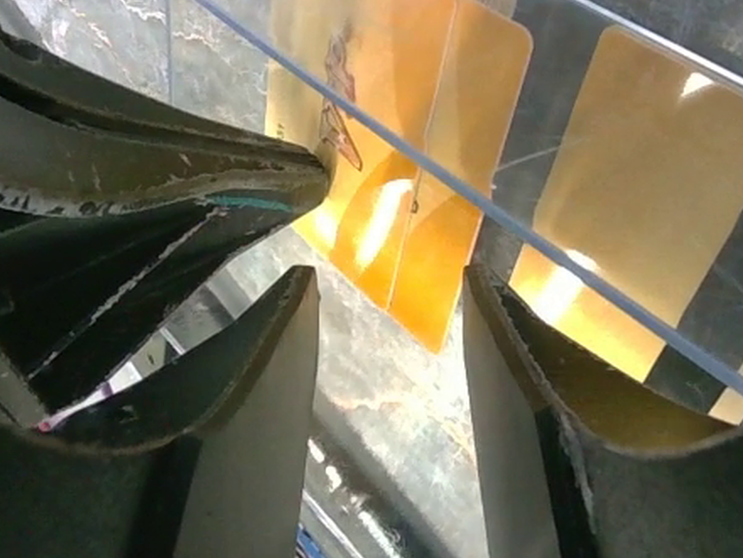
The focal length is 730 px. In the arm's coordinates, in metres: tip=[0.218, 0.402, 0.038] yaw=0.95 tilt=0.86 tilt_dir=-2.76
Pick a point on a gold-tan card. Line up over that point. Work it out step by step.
Gold-tan card: at (664, 193)
Where the gripper would land: (450, 245)
Gap right in the picture: about 0.041 m
Gap up in the picture: about 0.023 m
Picture right, in the arm's axes = (cos(yaw), sin(yaw)) = (cos(0.95), sin(0.95)) = (0.582, 0.813)
Picture up, in the arm's axes = (-sin(yaw), cos(yaw)) = (-0.813, 0.582)
Move = gap right * picture right + gap up * picture up = 0.041 * (0.582, 0.813) + 0.023 * (-0.813, 0.582) = (0.005, 0.047) m
New position = tip + move = (0.218, 0.402) + (0.005, 0.047) = (0.223, 0.449) m
Distance to move = sqrt(0.005^2 + 0.047^2) = 0.047 m
Lined up before the move (within 0.02 m)? 0.047 >= 0.02, so no
